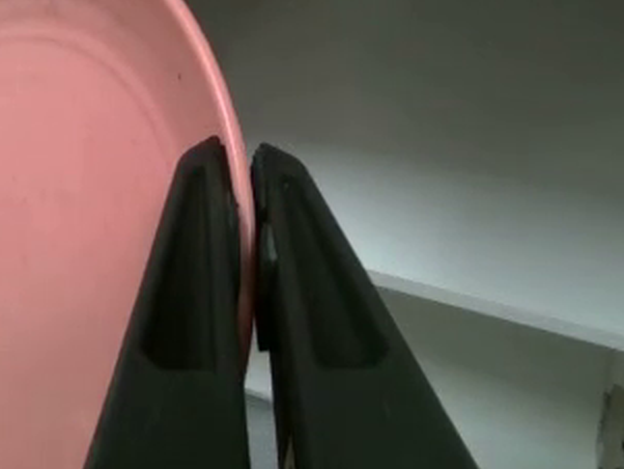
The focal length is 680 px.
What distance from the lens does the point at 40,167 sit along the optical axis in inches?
5.75

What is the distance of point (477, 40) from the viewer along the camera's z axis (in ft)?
1.519

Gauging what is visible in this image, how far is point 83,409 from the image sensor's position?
0.138 m

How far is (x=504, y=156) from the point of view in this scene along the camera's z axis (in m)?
0.417

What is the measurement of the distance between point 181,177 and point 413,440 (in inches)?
2.05

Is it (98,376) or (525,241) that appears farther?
(525,241)

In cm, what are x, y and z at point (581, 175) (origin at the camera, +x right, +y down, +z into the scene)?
(14.7, -3.4, 40.6)

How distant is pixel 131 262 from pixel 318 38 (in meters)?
0.379

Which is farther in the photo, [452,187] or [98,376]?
[452,187]

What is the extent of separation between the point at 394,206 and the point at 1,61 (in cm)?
28.8

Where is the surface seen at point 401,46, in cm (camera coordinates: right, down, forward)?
(5.9, -12.8, 47.0)

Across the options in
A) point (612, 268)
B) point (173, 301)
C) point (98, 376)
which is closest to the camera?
point (173, 301)

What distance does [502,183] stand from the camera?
0.409 metres

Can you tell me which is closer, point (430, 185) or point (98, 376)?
point (98, 376)

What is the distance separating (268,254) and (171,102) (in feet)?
0.153

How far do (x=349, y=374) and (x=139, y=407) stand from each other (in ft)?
0.082

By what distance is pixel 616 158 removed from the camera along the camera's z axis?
1.341 feet

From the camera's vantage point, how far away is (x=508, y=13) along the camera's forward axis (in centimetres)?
47.1

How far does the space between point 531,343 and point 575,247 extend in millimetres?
268

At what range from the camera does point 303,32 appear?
48.8 centimetres

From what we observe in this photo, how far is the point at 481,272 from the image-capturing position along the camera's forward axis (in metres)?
0.386

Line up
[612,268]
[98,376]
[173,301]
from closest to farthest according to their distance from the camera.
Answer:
[173,301] < [98,376] < [612,268]

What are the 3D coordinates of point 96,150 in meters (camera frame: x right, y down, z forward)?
(-0.046, -0.018, 0.139)
